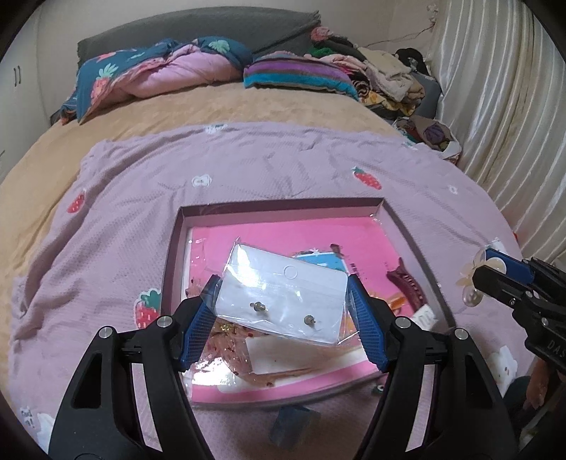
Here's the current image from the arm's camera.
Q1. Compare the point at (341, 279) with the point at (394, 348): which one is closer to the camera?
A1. the point at (394, 348)

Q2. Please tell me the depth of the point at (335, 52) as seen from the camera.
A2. 122.5 cm

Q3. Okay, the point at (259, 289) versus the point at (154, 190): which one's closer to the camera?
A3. the point at (259, 289)

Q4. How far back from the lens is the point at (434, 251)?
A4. 28.9 cm

